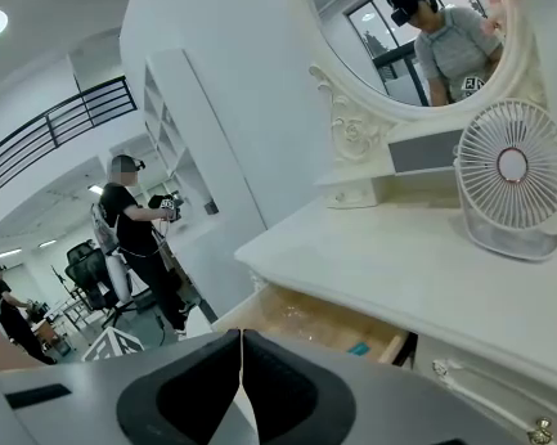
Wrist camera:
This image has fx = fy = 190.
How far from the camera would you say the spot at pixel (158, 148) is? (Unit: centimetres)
Approximately 152.8 cm
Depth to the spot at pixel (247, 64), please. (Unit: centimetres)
Approximately 69.3 cm
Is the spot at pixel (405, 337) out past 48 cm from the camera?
No
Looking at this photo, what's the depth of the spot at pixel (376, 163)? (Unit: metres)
Approximately 0.502 m
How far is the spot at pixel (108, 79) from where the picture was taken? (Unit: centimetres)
Approximately 231.3 cm
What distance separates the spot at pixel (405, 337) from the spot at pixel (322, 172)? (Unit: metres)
Approximately 0.595 m
